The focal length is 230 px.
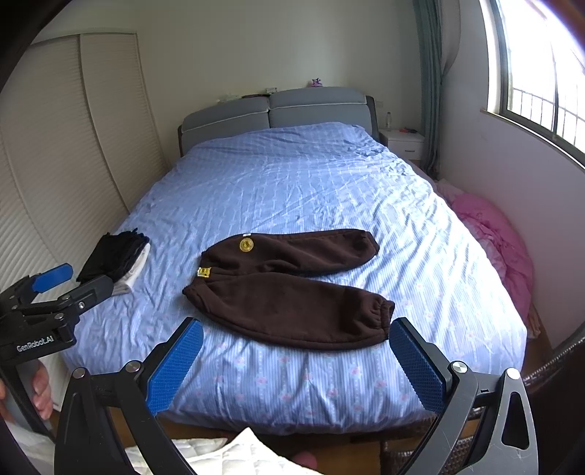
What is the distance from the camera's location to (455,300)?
46.5 cm

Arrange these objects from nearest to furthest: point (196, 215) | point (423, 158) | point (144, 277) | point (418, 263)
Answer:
point (418, 263) < point (144, 277) < point (196, 215) < point (423, 158)

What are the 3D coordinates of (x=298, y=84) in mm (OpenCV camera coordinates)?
(28, -1695, 1836)

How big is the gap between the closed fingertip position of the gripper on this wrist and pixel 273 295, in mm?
436

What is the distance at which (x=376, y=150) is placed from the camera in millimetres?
1329

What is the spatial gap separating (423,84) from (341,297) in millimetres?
2414

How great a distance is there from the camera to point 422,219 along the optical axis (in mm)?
723

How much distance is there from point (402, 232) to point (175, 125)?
2629 mm

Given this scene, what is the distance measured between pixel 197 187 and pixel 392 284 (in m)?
1.117

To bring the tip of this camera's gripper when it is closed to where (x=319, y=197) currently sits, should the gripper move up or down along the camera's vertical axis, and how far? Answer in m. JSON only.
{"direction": "up", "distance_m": 0.249}

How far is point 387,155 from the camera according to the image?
4.040ft

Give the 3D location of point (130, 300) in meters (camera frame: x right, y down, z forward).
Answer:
(-0.569, 0.177, 0.601)

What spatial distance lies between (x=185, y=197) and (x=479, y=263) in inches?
52.86

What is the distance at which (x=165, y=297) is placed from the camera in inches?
23.60

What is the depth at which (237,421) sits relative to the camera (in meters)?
0.394

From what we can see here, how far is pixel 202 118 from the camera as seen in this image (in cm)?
180.1

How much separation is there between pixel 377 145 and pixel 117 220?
2336 mm

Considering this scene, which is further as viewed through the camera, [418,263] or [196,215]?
[196,215]

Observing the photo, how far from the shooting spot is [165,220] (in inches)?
37.09

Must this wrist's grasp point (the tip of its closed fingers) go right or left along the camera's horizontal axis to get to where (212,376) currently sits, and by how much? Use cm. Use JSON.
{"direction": "left", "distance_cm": 18.9}

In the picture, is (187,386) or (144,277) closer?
(187,386)

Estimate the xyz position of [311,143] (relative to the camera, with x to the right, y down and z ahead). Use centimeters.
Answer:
(11.4, -76.1, 146.5)

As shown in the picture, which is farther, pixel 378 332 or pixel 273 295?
pixel 273 295

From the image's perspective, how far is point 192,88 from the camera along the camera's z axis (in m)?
1.771

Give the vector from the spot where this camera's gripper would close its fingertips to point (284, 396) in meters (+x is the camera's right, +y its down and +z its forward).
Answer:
(-0.024, 0.271, 0.263)

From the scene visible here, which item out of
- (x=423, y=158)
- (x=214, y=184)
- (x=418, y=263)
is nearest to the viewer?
(x=418, y=263)

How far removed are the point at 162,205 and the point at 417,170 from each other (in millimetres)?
2086
